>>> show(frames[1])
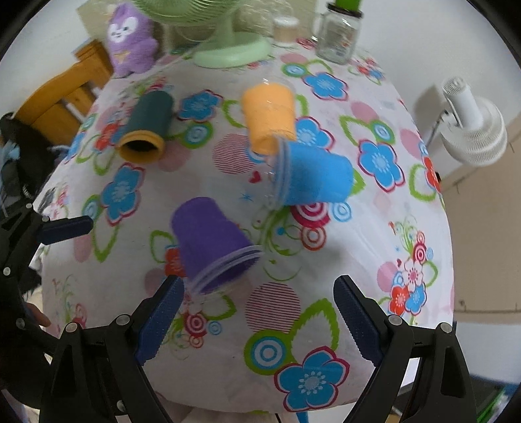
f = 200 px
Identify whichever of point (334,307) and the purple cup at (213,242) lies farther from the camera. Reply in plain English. Point (334,307) is further away.
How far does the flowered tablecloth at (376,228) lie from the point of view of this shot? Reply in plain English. 220mm, roughly.
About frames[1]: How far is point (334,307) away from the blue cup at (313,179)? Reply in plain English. It's about 138mm.
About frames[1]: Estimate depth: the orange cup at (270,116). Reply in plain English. 208mm or so.
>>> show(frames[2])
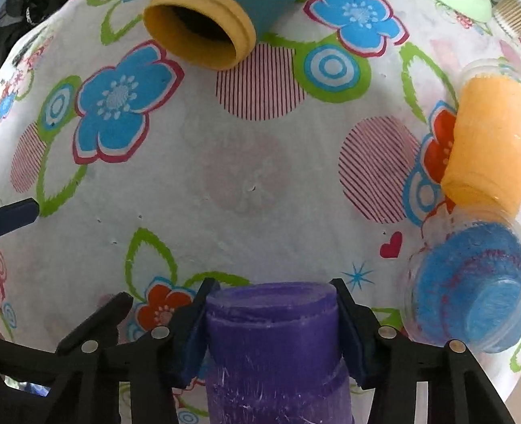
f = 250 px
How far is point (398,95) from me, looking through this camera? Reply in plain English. Maybe 128mm.
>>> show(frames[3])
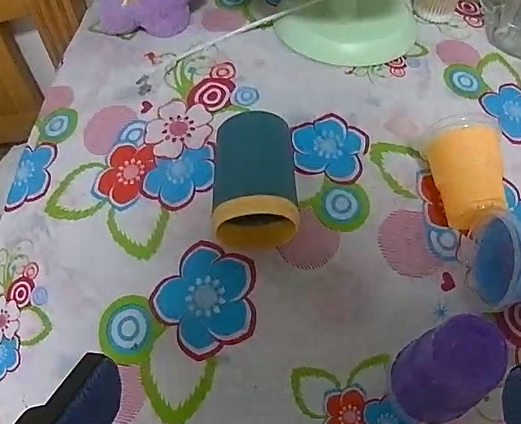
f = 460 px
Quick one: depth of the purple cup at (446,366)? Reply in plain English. Its depth is about 242mm.
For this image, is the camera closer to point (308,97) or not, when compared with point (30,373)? no
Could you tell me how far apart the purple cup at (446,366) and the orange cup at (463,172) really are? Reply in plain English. About 166mm apart.
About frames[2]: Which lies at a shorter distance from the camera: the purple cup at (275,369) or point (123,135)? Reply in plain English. Closer: the purple cup at (275,369)
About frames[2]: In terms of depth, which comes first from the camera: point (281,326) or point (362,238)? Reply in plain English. point (281,326)
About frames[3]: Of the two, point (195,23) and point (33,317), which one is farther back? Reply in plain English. Point (195,23) is deeper.
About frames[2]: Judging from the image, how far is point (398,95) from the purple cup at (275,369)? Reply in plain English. Estimated: 163mm.
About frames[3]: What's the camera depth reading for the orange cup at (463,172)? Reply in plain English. Somewhere near 340mm.
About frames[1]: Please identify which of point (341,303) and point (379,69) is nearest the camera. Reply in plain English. I'd say point (341,303).
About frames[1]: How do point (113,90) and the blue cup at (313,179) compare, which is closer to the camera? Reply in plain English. The blue cup at (313,179), by the look of it.
